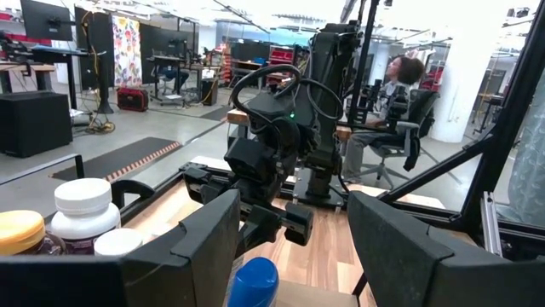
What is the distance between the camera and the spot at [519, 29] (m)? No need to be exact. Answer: 4.26 m
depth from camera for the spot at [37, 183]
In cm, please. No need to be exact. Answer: 219 cm
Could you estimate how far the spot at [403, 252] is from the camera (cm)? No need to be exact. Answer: 7 cm
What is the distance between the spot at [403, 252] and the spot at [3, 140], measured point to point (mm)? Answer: 3445 mm
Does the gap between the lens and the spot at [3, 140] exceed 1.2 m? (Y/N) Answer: Y
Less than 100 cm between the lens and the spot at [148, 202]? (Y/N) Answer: Y
